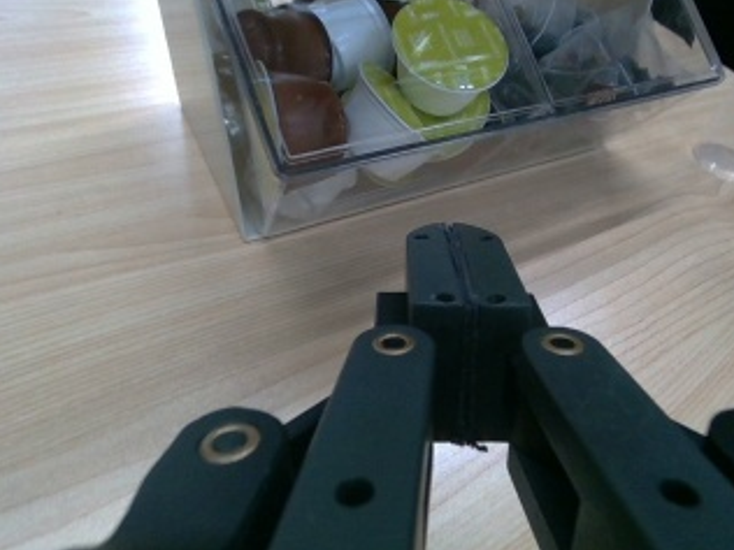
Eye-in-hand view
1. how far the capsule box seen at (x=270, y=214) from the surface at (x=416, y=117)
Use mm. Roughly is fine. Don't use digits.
Seventy-nine millimetres
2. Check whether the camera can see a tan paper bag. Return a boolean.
False
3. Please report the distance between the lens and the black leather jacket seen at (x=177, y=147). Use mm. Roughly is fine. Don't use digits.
Black leather jacket not visible
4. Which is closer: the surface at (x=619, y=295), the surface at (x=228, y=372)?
The surface at (x=228, y=372)
